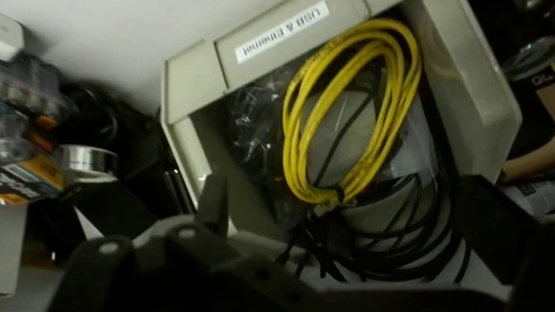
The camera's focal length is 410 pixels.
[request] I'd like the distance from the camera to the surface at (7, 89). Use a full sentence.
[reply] The camera sees the surface at (7, 89) at a depth of 327 mm.
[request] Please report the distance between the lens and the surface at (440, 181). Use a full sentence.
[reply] The distance between the lens and the surface at (440, 181) is 416 mm.
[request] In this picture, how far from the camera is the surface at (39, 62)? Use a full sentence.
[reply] The surface at (39, 62) appears at a camera distance of 357 mm.
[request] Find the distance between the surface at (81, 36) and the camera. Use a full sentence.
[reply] Judging by eye, the surface at (81, 36) is 346 mm from the camera.
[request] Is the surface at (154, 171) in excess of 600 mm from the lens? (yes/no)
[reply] no
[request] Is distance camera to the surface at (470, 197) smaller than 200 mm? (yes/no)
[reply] yes
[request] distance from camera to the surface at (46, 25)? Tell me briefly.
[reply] The surface at (46, 25) sits 330 mm from the camera.
